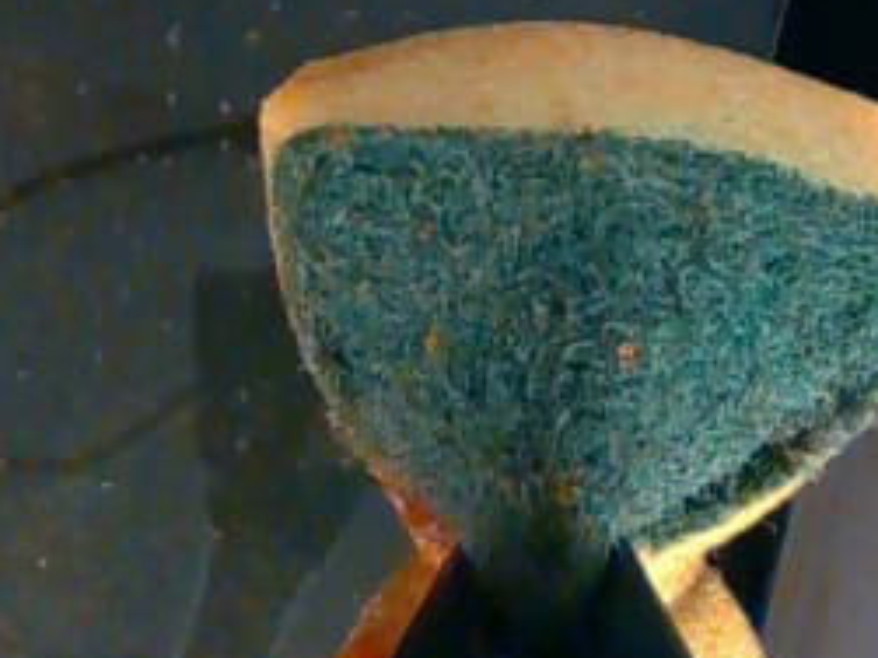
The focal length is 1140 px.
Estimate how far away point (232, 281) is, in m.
0.20
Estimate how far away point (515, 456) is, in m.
0.09
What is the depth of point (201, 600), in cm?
19.9
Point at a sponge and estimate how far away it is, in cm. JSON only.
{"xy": [624, 239], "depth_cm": 8.4}
